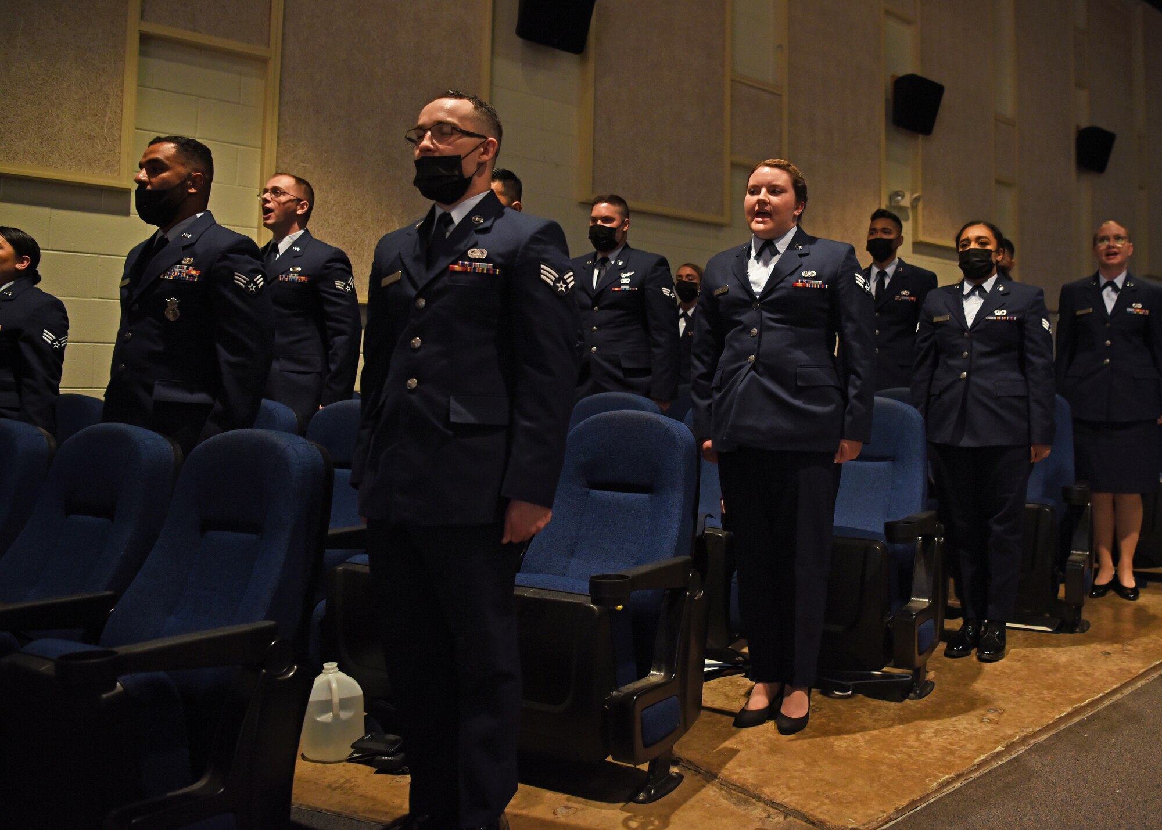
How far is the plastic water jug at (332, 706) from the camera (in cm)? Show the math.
Edge pixels: (336, 662), (317, 761)
Real size ≈ 23.0 cm
Size in pixels = sqrt((336 - 317)^2 + (761 - 662)^2) = 101 px
Focal length ≈ 960 px
Depth = focal length * real size / size in pixels = 960 * 23.0 / 101 = 218.6 cm
